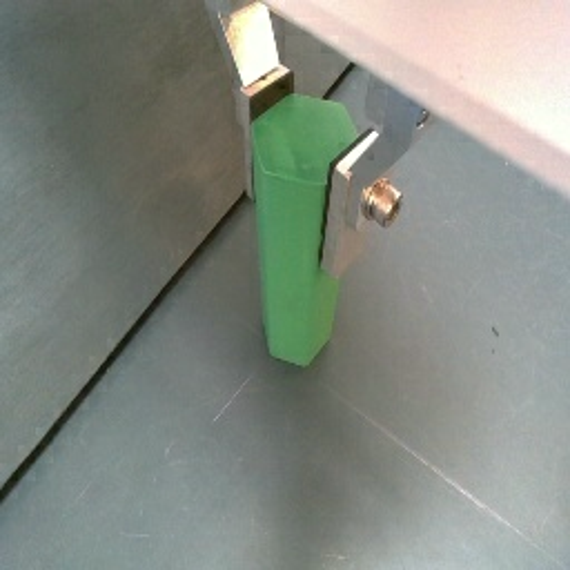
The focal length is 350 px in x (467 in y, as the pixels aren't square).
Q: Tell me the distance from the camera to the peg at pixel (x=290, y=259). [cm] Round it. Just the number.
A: 15
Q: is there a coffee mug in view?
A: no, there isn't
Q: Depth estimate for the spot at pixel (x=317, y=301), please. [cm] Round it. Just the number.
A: 17
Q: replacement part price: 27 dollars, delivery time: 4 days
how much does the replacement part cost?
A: the replacement part costs 27 dollars.
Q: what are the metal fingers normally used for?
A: gripping and holding things
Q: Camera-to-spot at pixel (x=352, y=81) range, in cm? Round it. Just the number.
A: 33
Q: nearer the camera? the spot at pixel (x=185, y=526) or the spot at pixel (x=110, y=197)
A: spot at pixel (x=185, y=526)
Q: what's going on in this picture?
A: a robot gripper's two metal fingers are on either side of a tall green six-sided block above a scratched grey surface.
